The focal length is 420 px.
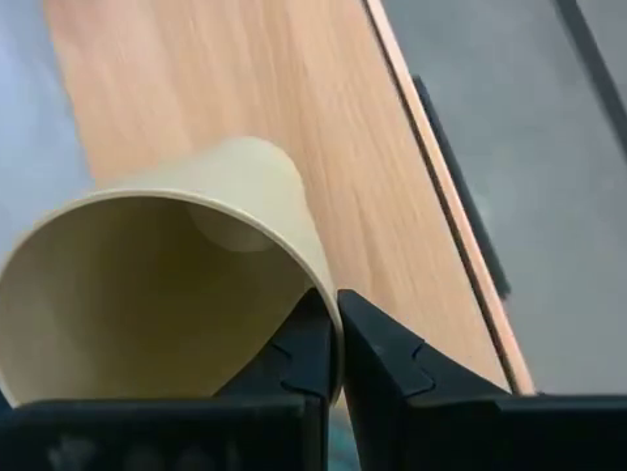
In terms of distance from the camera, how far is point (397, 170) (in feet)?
0.91

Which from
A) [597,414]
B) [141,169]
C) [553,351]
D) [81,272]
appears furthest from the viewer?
[553,351]

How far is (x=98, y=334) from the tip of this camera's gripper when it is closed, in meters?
0.07

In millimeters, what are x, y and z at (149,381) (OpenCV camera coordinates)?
(-48, 43, 124)

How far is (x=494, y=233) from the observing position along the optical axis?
1.36 meters

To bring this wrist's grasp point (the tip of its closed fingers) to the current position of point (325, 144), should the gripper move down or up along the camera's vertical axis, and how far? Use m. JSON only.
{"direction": "up", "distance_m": 0.077}

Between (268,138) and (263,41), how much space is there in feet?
0.21

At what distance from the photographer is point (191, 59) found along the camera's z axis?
0.27 meters

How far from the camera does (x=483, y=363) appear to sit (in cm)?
27.0

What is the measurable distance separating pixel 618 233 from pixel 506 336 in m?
1.28

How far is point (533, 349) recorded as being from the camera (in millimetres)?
1322

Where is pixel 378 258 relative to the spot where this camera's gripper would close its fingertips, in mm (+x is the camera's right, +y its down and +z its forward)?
(33, -4, 158)

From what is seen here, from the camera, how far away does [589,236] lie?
1397 mm

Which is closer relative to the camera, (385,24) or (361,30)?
(361,30)

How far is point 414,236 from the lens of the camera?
0.27 m

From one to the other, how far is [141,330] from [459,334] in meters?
0.20

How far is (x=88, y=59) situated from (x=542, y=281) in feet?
4.66

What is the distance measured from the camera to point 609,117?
146.4cm

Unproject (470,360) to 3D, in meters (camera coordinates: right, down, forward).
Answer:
(0.098, 0.078, 0.268)

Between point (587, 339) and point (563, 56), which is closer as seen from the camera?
point (587, 339)

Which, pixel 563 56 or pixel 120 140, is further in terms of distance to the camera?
pixel 563 56

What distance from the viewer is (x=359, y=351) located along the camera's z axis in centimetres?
8.3

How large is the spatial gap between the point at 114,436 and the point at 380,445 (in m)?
0.05

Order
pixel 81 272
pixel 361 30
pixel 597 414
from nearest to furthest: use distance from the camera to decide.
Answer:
1. pixel 597 414
2. pixel 81 272
3. pixel 361 30

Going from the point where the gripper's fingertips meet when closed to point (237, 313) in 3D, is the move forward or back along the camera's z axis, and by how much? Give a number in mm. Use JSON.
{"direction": "forward", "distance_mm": 49}

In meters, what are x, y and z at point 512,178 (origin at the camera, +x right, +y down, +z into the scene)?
(0.642, -0.184, 1.389)

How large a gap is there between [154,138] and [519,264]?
1.33m
